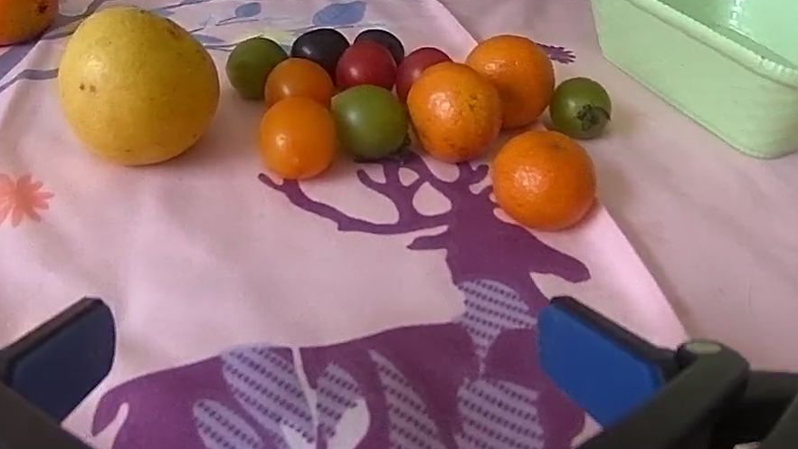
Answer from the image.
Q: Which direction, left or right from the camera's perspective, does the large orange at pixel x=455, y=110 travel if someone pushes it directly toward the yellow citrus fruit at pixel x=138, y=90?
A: left
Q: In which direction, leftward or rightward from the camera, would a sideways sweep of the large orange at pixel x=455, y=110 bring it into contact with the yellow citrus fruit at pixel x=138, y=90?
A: leftward
